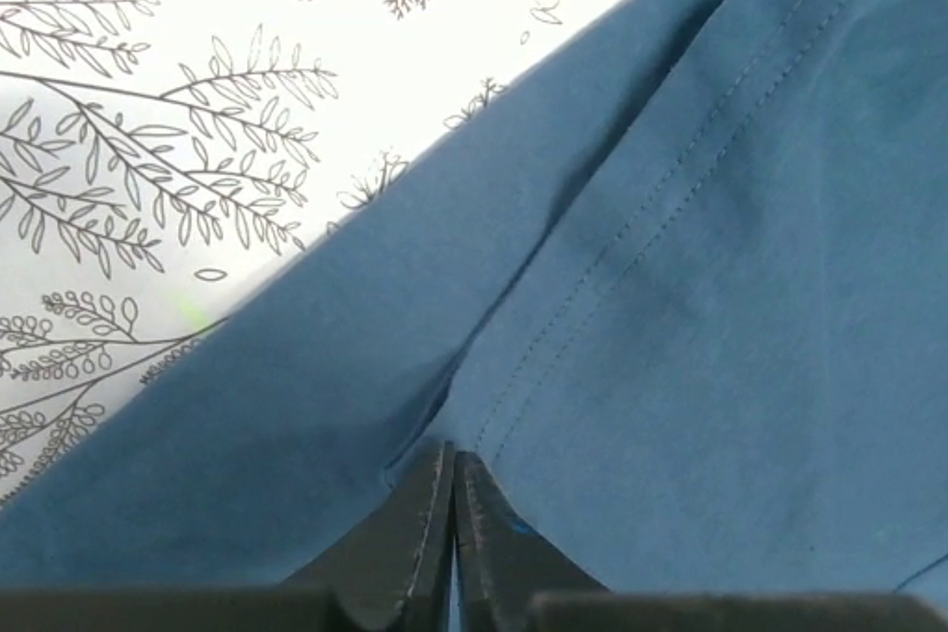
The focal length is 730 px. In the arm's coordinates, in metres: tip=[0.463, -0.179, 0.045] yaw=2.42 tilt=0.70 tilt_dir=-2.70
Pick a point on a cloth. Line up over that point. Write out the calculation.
Cloth: pixel (724, 285)
Going straight down, the gripper lands at: (437, 447)
Offset right in the image ≈ 0.064 m
Offset up in the image ≈ 0.033 m
Image right, in the arm's axes = (cos(yaw), sin(yaw)) = (cos(2.42), sin(2.42)) = (-0.751, 0.661)
Image up, in the arm's axes = (-sin(yaw), cos(yaw)) = (-0.661, -0.751)
Move = offset right × image right + offset up × image up = 0.064 × (-0.751, 0.661) + 0.033 × (-0.661, -0.751) = (-0.070, 0.018) m
Goal = tip + move = (0.463, -0.179) + (-0.070, 0.018) = (0.393, -0.161) m
Distance to move = √((-0.070)² + 0.018²) = 0.072 m
Lined up already (within 0.02 m)? 0.072 ≥ 0.02, so no
